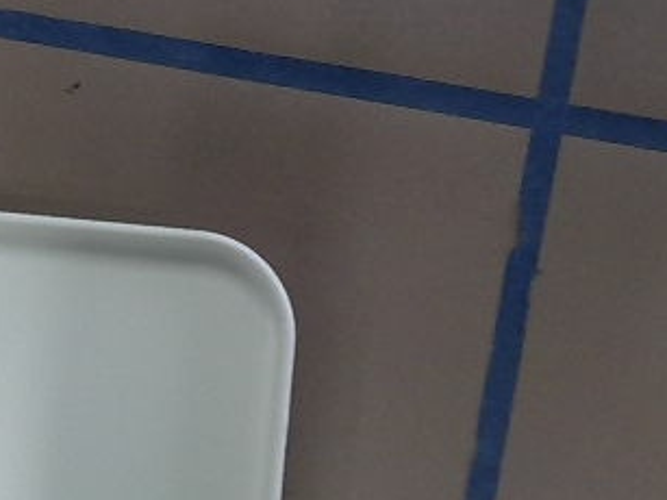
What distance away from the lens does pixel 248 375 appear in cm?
33.5

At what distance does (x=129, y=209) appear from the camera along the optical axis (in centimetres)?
33.8

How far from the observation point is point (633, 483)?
33.4 centimetres

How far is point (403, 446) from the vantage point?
1.101 ft

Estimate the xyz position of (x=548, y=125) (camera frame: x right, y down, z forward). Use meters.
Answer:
(0.071, -0.041, 0.336)

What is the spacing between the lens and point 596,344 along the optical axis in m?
0.335

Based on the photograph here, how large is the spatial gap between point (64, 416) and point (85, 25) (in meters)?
0.134

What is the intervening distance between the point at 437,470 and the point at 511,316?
0.185ft

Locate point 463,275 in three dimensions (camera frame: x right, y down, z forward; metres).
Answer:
(0.043, 0.008, 0.336)

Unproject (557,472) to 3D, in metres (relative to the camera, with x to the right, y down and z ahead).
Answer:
(0.073, 0.073, 0.335)

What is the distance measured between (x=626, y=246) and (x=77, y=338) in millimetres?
185

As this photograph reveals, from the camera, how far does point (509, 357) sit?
13.21 inches

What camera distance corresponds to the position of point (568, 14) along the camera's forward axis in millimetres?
336

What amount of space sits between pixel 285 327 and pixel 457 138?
8.5 cm

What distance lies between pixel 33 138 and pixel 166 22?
0.198 ft

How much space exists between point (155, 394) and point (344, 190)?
9.4 centimetres

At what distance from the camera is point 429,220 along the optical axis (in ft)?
1.104

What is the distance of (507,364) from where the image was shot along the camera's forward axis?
33.5cm
